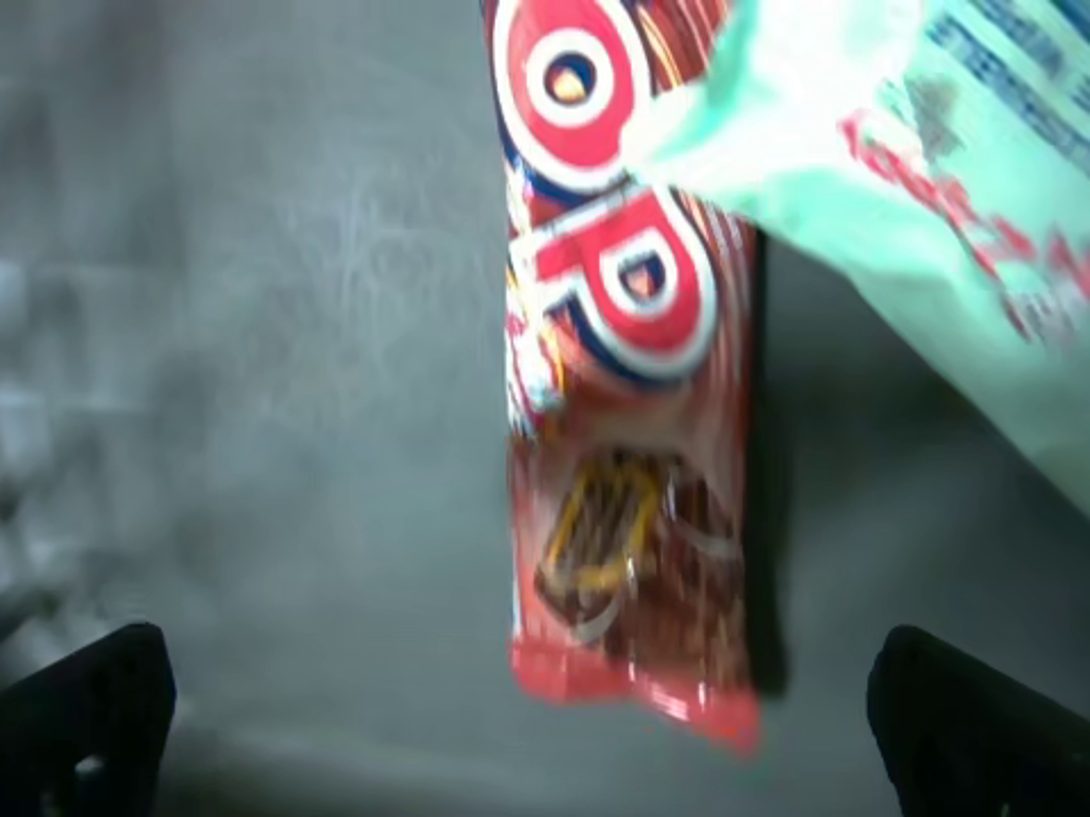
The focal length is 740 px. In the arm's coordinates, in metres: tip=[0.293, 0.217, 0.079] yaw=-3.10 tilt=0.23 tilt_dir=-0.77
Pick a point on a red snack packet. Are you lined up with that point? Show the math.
Red snack packet: pixel (634, 409)
Going straight down, the gripper lands at: (547, 524)
Offset right in the image ≈ 0.014 m
Offset up in the image ≈ 0.023 m
Image right, in the arm's axes = (cos(yaw), sin(yaw)) = (cos(-3.10), sin(-3.10)) = (-0.999, -0.042)
Image up, in the arm's axes = (-sin(yaw), cos(yaw)) = (0.042, -0.999)
Move = offset right * image right + offset up * image up = 0.014 * (-0.999, -0.042) + 0.023 * (0.042, -0.999) = (-0.013, -0.024) m
New position = tip + move = (0.293, 0.217) + (-0.013, -0.024) = (0.280, 0.193) m
Length of the move = sqrt((-0.013)^2 + (-0.024)^2) = 0.027 m
Lined up (within 0.02 m)? 0.027 >= 0.02, so no
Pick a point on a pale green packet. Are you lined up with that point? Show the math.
Pale green packet: pixel (1011, 205)
Going straight down, the gripper lands at: (547, 524)
Offset right in the image ≈ 0.061 m
Offset up in the image ≈ 0.058 m
Image right, in the arm's axes = (cos(yaw), sin(yaw)) = (cos(-3.10), sin(-3.10)) = (-0.999, -0.042)
Image up, in the arm's axes = (-sin(yaw), cos(yaw)) = (0.042, -0.999)
Move = offset right * image right + offset up * image up = 0.061 * (-0.999, -0.042) + 0.058 * (0.042, -0.999) = (-0.059, -0.061) m
New position = tip + move = (0.293, 0.217) + (-0.059, -0.061) = (0.234, 0.156) m
Length of the move = sqrt((-0.059)^2 + (-0.061)^2) = 0.085 m
Lined up (within 0.02 m)? 0.085 >= 0.02, so no
